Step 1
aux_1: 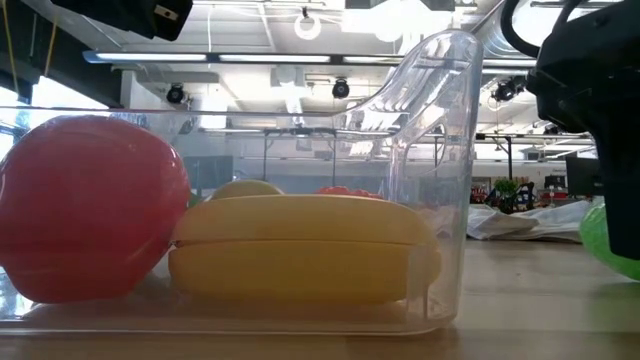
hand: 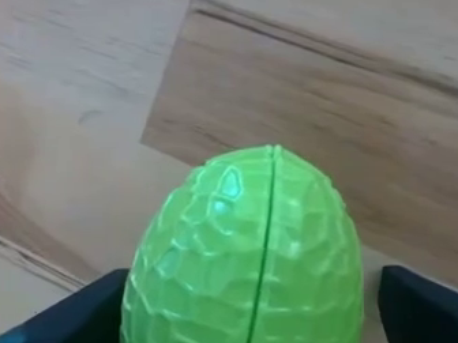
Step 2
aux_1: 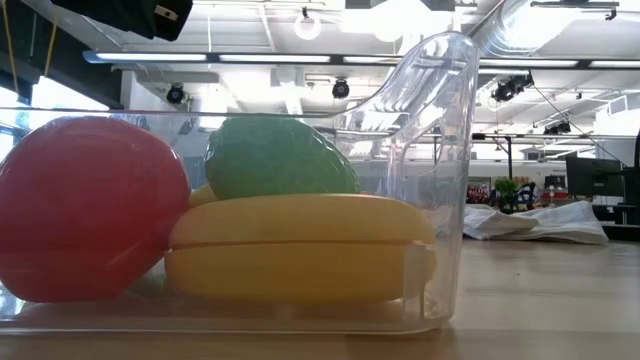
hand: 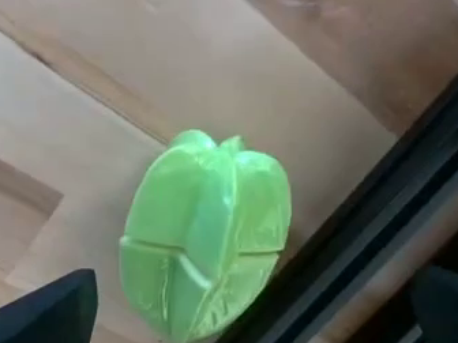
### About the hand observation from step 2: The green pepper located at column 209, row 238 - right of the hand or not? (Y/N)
N.

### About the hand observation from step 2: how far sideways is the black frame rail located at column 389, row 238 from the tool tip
Laterally, the black frame rail located at column 389, row 238 lies away from the gripper tips by 5.3 centimetres right.

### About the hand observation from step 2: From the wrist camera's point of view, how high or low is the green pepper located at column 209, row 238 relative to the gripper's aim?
For the arm to point straight at the green pepper located at column 209, row 238, its up/down shift in the gripper's own frame is 0.4 centimetres up.

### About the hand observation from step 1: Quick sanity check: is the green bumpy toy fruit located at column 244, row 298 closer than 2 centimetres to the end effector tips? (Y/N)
N.

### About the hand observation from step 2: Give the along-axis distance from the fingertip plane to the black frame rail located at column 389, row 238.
The approach depth from the fingertips to the black frame rail located at column 389, row 238 is about 5.4 centimetres.

